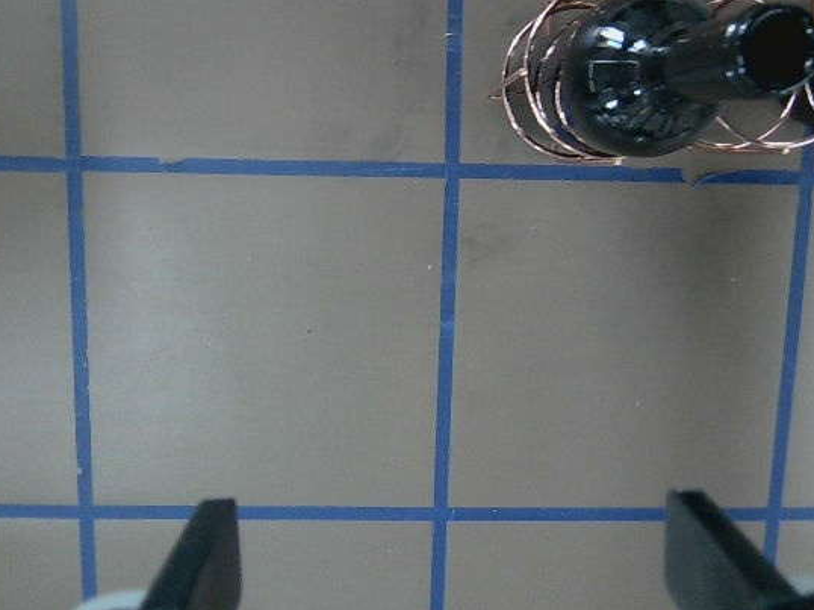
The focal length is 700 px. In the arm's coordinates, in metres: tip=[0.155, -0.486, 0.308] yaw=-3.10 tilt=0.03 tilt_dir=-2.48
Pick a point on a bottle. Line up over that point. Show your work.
Bottle: pixel (645, 68)
Going straight down, the gripper lands at: (404, 302)
Offset right in the image ~ 0.091 m
Offset up in the image ~ 0.119 m
Image right, in the arm's axes = (cos(yaw), sin(yaw)) = (cos(-3.10), sin(-3.10)) = (-0.999, -0.042)
Image up, in the arm's axes = (-sin(yaw), cos(yaw)) = (0.042, -0.999)
Move = offset right * image right + offset up * image up = 0.091 * (-0.999, -0.042) + 0.119 * (0.042, -0.999) = (-0.086, -0.123) m
Target = tip + move = (0.155, -0.486) + (-0.086, -0.123) = (0.069, -0.609) m
Distance to move = sqrt((-0.086)**2 + (-0.123)**2) = 0.150 m
Already lined up (within 0.02 m)? 0.150 >= 0.02, so no
